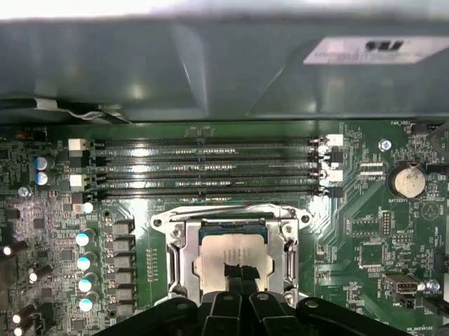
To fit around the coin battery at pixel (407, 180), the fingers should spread 20 millimeters.
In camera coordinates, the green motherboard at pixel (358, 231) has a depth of 184 millimeters.
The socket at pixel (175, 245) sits 177 millimeters from the camera.
